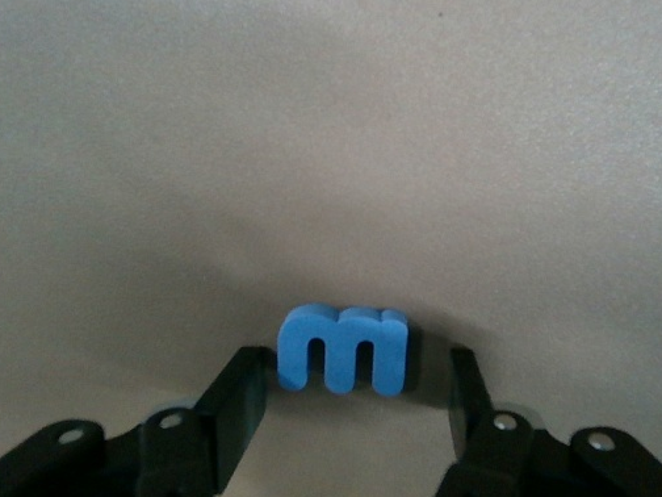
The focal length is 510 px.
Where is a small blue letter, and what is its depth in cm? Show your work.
Location: (353, 326)
Edges: (339, 392), (344, 311)
Apparent size = sqrt((344 - 339)**2 + (392 - 311)**2) = 81 px
Physical size ~ 2.3 cm
Distance = focal length * physical size / apparent size = 510 * 2.3 / 81 = 14.5 cm
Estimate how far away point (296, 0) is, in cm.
13.0
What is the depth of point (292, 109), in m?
0.135
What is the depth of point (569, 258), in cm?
14.4
